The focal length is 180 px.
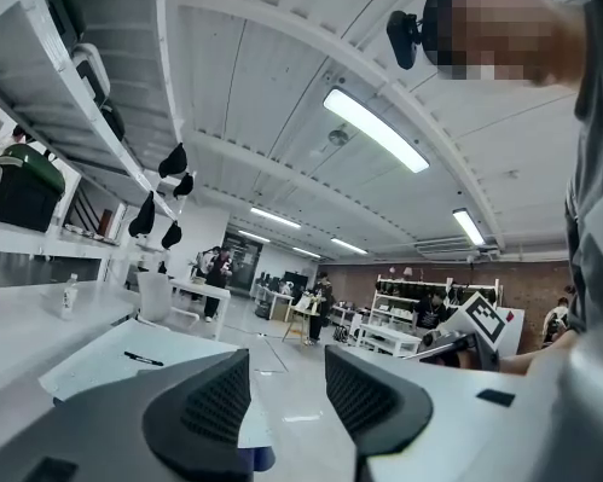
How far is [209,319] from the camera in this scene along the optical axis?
10.208 ft

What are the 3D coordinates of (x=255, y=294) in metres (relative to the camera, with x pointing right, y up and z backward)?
(-1.294, -1.511, -4.911)

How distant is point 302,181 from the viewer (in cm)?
296.9

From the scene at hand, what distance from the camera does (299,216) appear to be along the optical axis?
188.08 inches

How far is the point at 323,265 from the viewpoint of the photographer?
5699 mm

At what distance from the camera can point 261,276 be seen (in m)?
5.028

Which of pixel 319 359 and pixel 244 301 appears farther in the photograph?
pixel 244 301

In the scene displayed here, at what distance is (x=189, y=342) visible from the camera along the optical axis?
78.4 cm

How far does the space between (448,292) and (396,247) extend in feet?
5.724

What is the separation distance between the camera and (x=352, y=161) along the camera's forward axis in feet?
7.950

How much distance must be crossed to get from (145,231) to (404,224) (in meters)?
4.178

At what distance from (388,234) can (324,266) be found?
2172 millimetres

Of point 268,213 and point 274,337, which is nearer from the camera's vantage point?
point 274,337

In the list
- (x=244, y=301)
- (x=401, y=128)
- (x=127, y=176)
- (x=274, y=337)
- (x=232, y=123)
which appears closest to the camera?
(x=127, y=176)

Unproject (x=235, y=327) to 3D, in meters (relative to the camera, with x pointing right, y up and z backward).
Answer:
(-1.303, -1.724, -3.217)

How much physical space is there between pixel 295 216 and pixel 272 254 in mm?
1277

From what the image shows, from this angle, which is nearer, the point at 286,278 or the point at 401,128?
the point at 401,128

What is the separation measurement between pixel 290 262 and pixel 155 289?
4.187 metres

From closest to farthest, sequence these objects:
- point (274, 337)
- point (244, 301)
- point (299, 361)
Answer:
point (299, 361), point (274, 337), point (244, 301)

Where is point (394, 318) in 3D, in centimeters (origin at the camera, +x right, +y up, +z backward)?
(236.2, -189.5, -411.1)

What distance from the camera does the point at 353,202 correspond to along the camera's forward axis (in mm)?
3373

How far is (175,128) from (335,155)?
6.519 feet

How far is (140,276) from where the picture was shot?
1.070m
